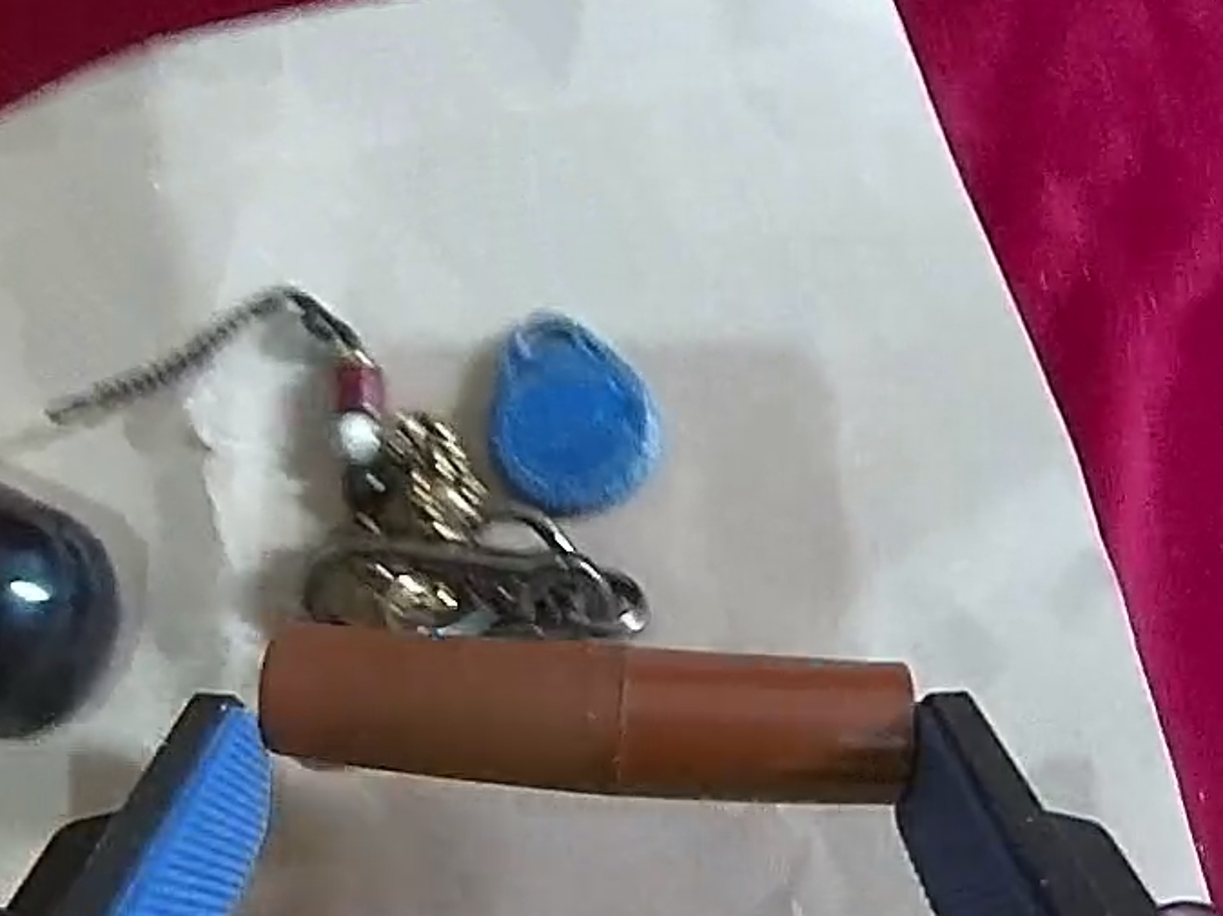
The vertical direction in the picture that takes the brown tube to the blue fob is up.
the depth move for the blue fob to reach the brown tube, relative to the camera, is closer
